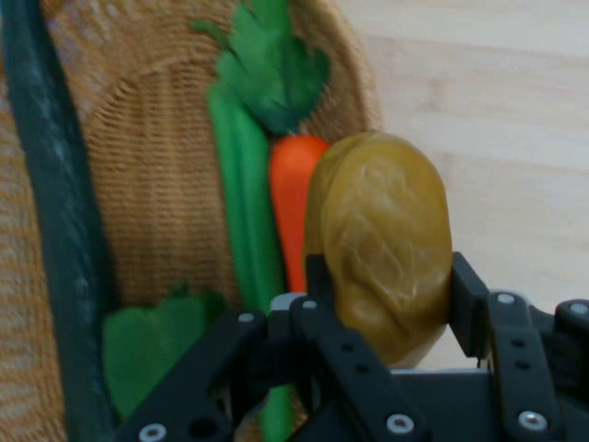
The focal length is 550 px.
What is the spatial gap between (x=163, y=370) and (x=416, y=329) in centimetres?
16.6

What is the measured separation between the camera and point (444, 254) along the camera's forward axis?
0.584ft

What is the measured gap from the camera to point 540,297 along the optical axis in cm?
33.3

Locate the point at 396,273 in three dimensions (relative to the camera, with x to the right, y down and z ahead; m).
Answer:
(0.031, 0.017, 0.172)

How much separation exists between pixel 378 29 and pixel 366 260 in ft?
0.827

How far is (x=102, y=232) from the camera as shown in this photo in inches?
13.22

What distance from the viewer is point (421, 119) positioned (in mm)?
363

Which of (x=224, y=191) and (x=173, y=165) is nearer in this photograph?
(x=224, y=191)

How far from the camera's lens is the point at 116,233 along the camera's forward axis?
37.5cm

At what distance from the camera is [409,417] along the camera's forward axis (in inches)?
3.71

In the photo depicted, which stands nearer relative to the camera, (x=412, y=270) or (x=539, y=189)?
(x=412, y=270)

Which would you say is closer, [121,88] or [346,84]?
[346,84]

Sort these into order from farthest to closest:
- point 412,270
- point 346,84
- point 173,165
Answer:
point 173,165
point 346,84
point 412,270

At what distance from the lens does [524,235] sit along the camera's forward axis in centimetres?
34.0

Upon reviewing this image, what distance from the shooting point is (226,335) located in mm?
134

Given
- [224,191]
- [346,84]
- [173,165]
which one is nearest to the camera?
[346,84]

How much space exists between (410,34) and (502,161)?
0.105 m

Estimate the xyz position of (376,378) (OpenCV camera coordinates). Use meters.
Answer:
(0.015, 0.030, 0.106)

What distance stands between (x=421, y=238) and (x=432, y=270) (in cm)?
1.1

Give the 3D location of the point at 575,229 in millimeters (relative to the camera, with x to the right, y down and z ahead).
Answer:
(168, 6, 336)

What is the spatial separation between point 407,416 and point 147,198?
309 mm

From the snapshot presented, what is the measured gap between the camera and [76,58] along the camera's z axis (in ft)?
1.259

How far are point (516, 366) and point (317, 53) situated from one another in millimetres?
266
